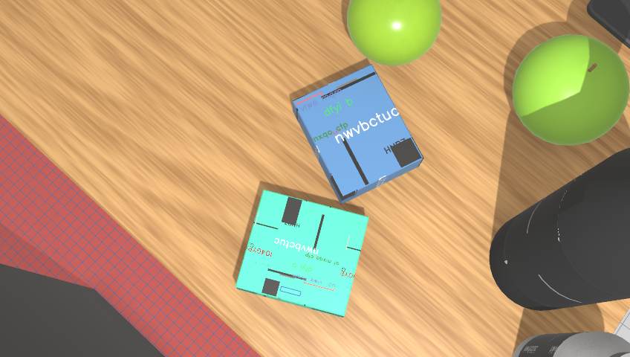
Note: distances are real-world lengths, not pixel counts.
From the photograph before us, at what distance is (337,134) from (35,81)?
0.254 m

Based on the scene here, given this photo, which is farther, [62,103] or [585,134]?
[62,103]

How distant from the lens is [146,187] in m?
0.541

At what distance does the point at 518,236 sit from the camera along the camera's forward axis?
1.500 ft

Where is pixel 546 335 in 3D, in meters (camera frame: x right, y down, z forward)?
(0.165, 0.112, 0.489)

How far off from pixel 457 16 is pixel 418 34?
3.30 inches

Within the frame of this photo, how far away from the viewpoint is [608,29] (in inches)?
22.60

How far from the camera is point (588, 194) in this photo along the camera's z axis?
350 millimetres

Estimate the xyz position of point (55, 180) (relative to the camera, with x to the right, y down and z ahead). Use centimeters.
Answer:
(-55.6, 0.4, 146.6)

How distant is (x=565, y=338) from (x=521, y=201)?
134 mm

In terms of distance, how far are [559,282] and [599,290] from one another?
0.034 metres

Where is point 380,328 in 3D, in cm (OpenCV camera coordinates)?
(5.0, 11.3, 51.7)

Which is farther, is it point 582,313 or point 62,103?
point 62,103

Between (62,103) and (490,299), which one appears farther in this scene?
(62,103)

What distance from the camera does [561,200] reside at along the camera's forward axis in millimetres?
389

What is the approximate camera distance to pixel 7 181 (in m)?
1.464

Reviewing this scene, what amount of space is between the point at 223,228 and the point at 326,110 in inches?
4.81

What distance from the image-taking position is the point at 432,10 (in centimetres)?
51.5

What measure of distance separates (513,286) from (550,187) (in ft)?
0.323

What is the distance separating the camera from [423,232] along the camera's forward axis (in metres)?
0.535

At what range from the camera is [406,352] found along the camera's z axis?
51.3cm
